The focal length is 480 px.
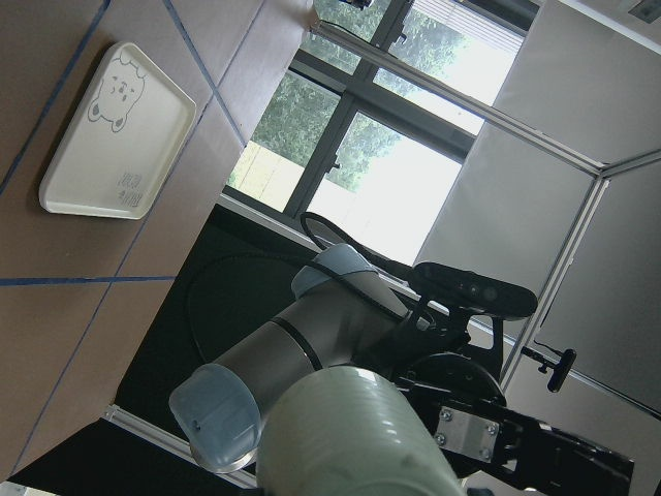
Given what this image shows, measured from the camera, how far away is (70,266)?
0.700 meters

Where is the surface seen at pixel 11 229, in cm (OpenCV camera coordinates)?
(-35.4, -2.3, 53.1)

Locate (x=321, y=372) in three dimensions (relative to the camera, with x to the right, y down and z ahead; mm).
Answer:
(-3, 42, 164)

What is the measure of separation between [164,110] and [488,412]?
2.213 ft

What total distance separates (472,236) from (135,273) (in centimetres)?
192.1

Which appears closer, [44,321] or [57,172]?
[57,172]

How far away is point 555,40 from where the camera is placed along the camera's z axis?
2566mm

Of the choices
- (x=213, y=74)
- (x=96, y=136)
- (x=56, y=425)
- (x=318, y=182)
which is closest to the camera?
(x=96, y=136)

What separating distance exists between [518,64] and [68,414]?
8.476 ft

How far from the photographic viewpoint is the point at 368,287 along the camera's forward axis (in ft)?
1.362

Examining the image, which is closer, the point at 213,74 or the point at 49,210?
the point at 49,210

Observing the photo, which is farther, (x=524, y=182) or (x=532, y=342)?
(x=524, y=182)

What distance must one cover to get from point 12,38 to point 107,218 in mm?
361

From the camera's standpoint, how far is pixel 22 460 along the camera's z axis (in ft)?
2.871

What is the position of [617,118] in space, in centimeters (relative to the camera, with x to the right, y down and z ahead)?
(152.4, -70.7, 255.2)

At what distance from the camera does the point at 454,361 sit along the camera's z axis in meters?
0.302

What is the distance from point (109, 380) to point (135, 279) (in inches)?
13.16

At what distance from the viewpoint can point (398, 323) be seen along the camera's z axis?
15.77 inches

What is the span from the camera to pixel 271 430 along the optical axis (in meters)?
0.152

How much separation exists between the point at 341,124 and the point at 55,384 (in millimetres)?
2190

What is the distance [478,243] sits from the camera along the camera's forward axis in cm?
251.6

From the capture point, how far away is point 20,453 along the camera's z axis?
84.6cm

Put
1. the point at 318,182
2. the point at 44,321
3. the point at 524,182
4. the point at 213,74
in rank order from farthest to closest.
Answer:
the point at 318,182 → the point at 524,182 → the point at 213,74 → the point at 44,321
